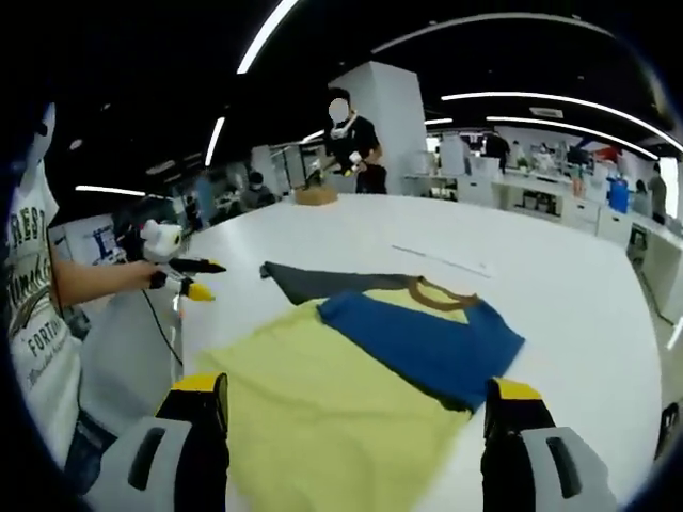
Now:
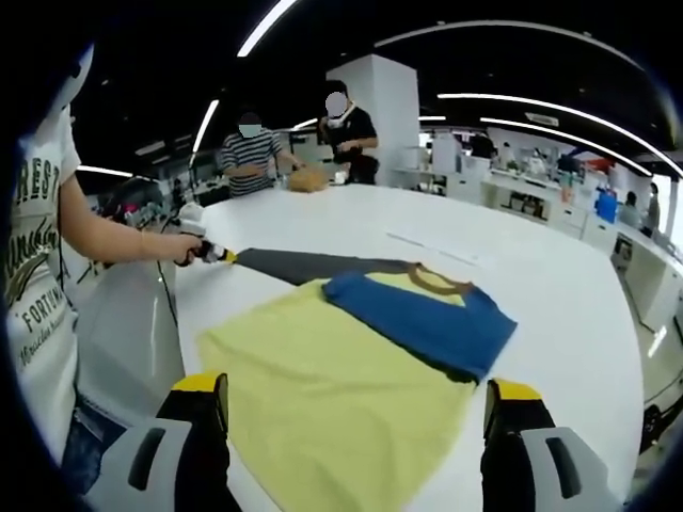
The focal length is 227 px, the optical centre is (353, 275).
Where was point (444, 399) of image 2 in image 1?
[435, 429]
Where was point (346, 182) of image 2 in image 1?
[354, 193]
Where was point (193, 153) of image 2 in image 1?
[205, 170]
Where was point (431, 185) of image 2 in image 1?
[443, 189]
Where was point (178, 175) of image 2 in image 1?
[191, 192]
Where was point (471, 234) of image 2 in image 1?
[479, 240]
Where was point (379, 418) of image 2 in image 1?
[363, 448]
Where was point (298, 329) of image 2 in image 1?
[291, 351]
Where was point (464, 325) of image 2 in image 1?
[465, 345]
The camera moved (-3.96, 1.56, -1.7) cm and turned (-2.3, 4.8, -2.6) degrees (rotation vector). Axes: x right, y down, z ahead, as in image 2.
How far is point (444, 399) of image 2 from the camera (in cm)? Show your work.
Same point in image 1: (435, 429)
Lens distortion: too large to triangulate
Estimated depth ≈ 20.9 cm
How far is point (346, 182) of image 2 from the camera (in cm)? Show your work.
Same point in image 1: (354, 193)
Lens distortion: small
Without the rotation = (354, 193) rotated by (2.3, -4.8, 2.6) degrees = (339, 182)
Disparity in x = 339 − 346 = -7 px, too small to triangulate
Estimated depth ≈ 153.5 cm
